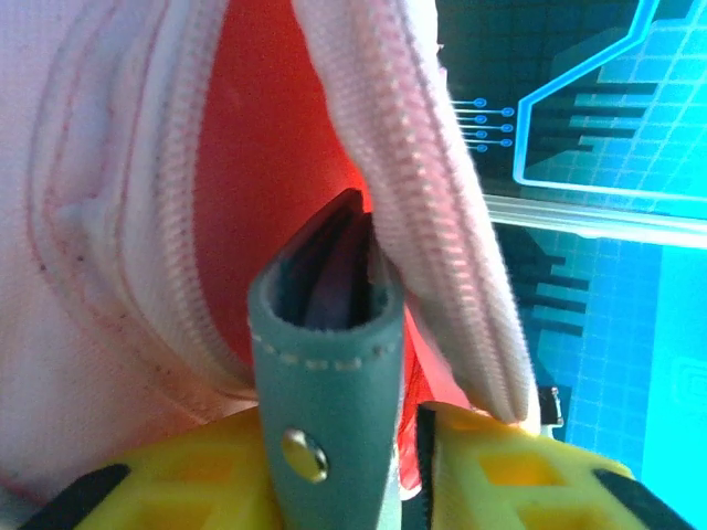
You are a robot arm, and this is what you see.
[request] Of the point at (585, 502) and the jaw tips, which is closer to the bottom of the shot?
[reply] The point at (585, 502).
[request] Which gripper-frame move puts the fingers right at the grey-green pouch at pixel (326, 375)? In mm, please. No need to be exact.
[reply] Left 4 millimetres, up 39 millimetres and back 29 millimetres.
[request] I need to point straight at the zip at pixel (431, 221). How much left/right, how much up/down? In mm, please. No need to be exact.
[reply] Right 10 millimetres and up 50 millimetres.
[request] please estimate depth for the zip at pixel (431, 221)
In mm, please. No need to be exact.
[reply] 61 millimetres.
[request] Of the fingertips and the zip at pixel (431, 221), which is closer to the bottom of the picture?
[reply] The fingertips.
